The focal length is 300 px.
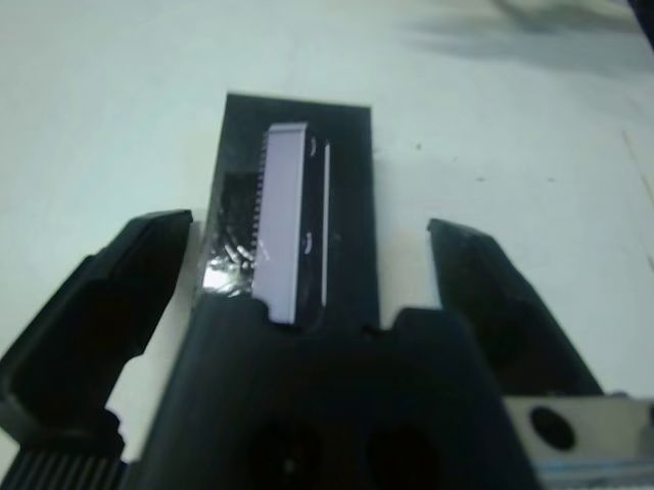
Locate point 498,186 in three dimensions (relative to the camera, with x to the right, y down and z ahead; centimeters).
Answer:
(8.8, -2.9, 14.2)

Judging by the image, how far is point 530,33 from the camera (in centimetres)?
18.6

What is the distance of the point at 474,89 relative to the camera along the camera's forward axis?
16.2cm

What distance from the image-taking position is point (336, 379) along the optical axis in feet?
0.150

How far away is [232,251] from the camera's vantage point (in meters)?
0.100

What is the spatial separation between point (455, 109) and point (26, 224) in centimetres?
20.3

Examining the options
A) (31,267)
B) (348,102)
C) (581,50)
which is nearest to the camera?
(31,267)

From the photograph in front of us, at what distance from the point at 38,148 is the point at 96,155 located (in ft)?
0.086

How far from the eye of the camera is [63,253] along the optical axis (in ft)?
0.387

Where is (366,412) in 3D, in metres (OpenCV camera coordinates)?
(0.008, 0.023, 0.042)

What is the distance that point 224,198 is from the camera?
10.6 cm

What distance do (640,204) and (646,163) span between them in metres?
0.032

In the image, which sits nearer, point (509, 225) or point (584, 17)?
point (509, 225)

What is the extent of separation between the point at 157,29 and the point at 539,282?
0.736 ft

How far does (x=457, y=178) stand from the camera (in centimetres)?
14.1

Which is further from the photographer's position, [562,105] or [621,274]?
[562,105]

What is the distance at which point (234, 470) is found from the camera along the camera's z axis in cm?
3.6

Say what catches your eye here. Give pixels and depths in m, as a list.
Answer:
- lid (291, 219): 0.104 m
